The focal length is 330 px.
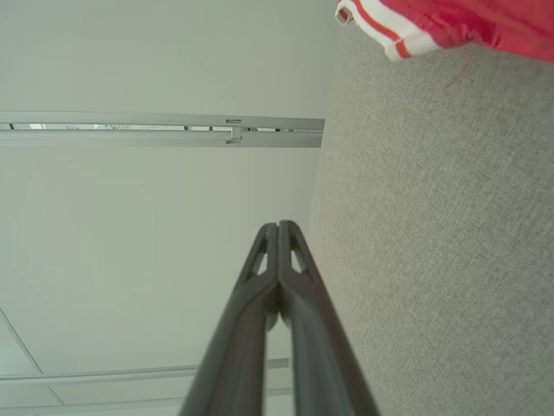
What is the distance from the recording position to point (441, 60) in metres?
0.198

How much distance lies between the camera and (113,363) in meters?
1.237

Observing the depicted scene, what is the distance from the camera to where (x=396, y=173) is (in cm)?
24.6

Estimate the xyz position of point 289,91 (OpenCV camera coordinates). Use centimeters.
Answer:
(2.8, -27.0, 75.2)

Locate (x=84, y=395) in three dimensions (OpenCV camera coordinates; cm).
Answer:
(-77.3, 75.3, 127.7)

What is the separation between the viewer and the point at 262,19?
25.98 inches

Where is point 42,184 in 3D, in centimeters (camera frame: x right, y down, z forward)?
(-58.8, -5.9, 79.5)

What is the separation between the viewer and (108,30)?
637mm

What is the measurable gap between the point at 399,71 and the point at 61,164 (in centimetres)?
81.0

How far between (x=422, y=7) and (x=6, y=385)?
5.493ft

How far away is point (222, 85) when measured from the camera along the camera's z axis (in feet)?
2.387

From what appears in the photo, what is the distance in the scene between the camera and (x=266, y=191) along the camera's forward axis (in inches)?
34.93

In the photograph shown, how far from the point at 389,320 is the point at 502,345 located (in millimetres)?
103

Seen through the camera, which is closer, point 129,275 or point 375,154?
point 375,154

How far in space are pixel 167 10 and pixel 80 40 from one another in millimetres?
190

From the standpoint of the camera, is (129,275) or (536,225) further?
(129,275)

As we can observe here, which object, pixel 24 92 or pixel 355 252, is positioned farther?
pixel 24 92

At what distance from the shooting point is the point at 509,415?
160mm

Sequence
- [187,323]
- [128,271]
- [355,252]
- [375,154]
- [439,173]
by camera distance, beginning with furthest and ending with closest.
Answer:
[187,323]
[128,271]
[355,252]
[375,154]
[439,173]

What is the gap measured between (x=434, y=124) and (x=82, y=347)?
1.383 m

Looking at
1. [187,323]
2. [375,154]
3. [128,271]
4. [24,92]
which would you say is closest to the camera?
[375,154]

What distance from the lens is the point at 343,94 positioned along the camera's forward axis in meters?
0.363

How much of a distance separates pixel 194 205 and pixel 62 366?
36.56 inches
